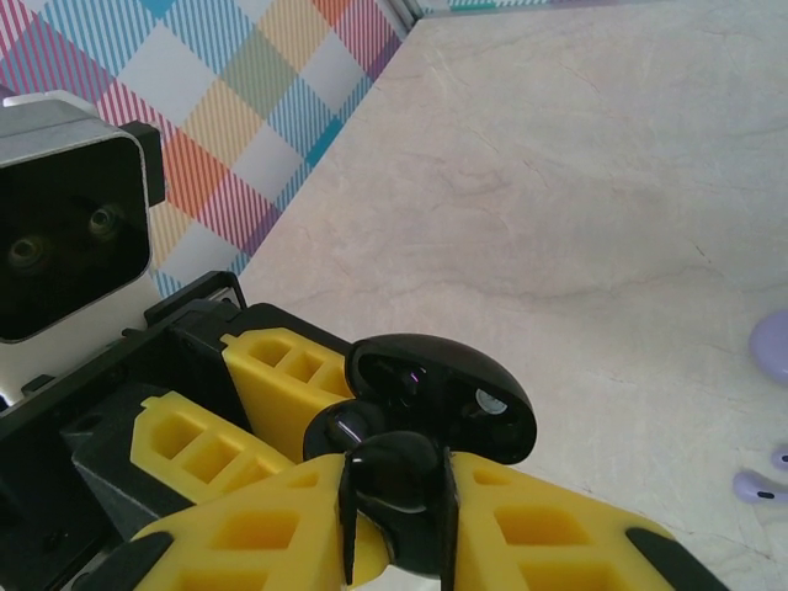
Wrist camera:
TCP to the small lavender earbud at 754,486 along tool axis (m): 0.133
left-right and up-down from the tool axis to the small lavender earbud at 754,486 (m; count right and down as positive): [0.209, 0.148]
